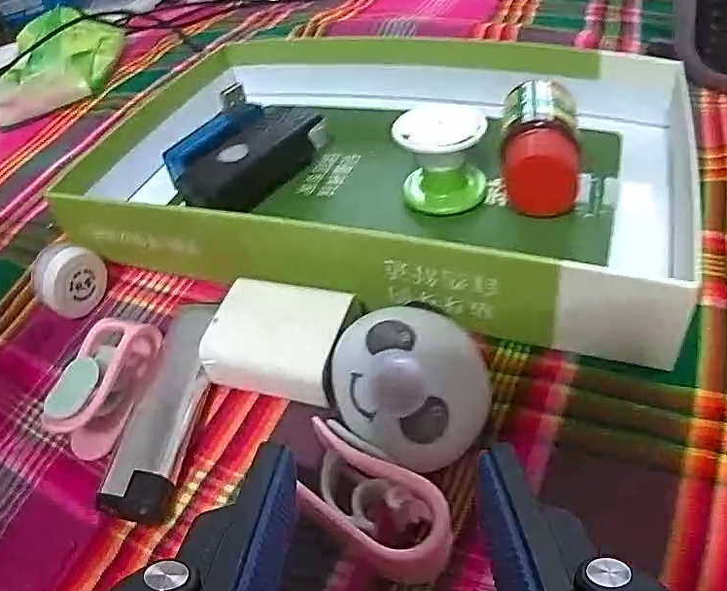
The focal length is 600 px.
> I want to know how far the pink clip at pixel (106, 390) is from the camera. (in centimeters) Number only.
16
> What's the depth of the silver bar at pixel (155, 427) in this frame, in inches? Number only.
6
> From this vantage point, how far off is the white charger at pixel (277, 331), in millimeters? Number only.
167
